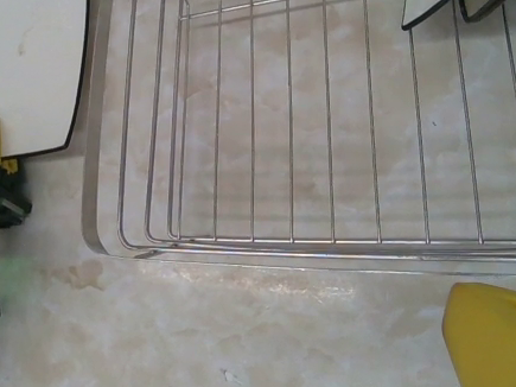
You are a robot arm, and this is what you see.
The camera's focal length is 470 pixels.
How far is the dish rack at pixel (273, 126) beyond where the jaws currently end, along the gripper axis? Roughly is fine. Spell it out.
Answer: Two hundred eighty-one millimetres.
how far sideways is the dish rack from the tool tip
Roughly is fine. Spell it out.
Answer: Right by fifty millimetres.
